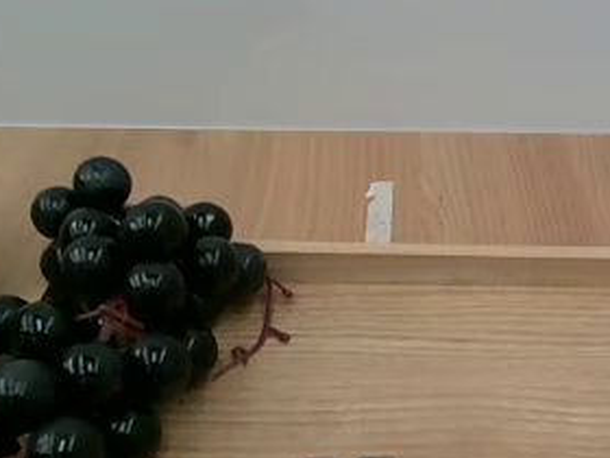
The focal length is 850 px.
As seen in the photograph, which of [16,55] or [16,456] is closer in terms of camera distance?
[16,456]

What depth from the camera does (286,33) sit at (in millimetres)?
462

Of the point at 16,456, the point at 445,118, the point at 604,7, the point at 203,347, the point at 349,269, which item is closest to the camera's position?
the point at 16,456

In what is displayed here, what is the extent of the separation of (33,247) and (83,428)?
0.175 m

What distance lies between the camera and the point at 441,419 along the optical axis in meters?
0.282

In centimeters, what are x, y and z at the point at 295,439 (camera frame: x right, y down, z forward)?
(-0.3, 7.0, 28.1)

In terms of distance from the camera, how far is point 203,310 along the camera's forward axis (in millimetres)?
317

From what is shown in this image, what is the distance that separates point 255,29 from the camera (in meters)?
0.463

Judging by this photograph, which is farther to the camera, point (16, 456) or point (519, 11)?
point (519, 11)

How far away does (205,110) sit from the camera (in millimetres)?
493

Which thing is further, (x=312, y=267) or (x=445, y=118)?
(x=445, y=118)

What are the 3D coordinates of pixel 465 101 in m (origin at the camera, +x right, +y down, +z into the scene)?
(0.090, -0.071, 0.469)

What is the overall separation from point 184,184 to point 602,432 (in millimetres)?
254

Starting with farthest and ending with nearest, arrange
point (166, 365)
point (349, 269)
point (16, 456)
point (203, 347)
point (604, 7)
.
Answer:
point (604, 7)
point (349, 269)
point (203, 347)
point (166, 365)
point (16, 456)

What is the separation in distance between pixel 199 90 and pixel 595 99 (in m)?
0.221

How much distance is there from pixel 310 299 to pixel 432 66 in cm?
18.0

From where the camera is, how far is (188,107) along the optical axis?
0.493 metres

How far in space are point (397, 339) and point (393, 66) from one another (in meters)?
0.195

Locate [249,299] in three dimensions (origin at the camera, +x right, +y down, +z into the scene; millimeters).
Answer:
(-21, 28, 342)

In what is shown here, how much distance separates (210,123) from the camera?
497mm

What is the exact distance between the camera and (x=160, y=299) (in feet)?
0.944

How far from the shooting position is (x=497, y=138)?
1.537 ft

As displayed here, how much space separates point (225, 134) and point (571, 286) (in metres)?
0.231
